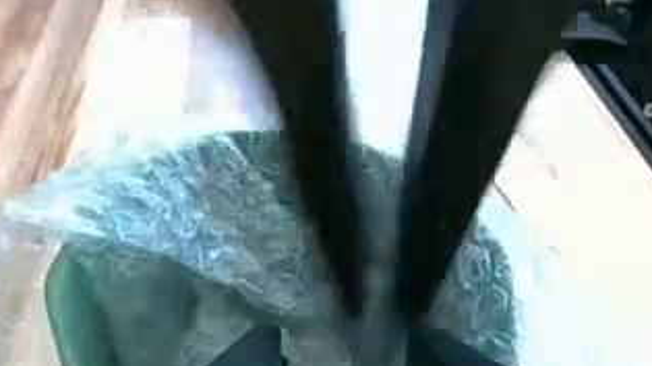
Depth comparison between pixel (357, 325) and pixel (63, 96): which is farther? pixel (63, 96)
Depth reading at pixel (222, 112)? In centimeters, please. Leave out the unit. 33.6
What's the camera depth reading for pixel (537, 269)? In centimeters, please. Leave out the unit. 26.7
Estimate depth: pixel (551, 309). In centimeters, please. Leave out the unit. 24.9
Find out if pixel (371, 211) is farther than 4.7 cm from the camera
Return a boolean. true
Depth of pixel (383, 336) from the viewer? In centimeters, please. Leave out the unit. 10.6
